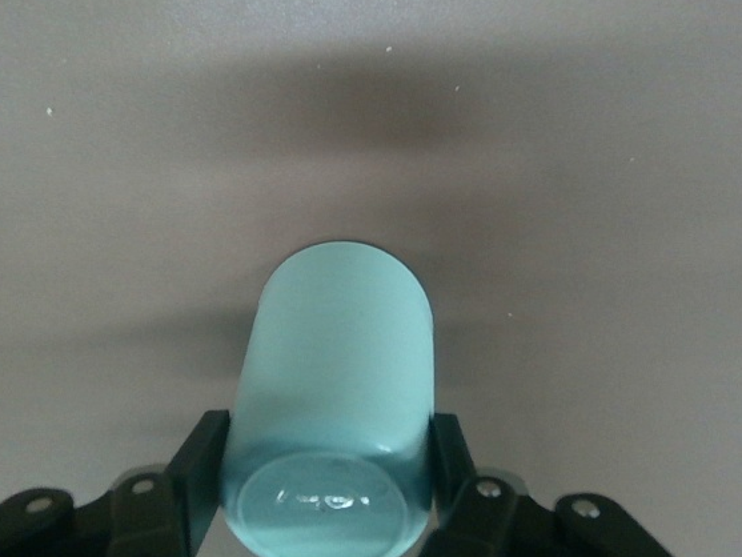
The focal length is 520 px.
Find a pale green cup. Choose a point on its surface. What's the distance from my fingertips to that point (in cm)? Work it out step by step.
Where the fingertips would meet: pixel (334, 438), depth ≈ 16.4 cm
Pale green cup: pixel (325, 485), depth ≈ 12.7 cm
Ahead = object depth - fingertip depth = 12.7 - 16.4 = -3.7 cm
Right of the fingertips ≈ 0.0 cm
Down from the fingertips ≈ -0.2 cm
Total distance = √(ahead² + right² + down²) = √((-3.7)² + 0.0² + (-0.2)²) = 3.7 cm
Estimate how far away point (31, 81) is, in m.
0.169
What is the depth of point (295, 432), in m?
0.125
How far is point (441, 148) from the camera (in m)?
0.173
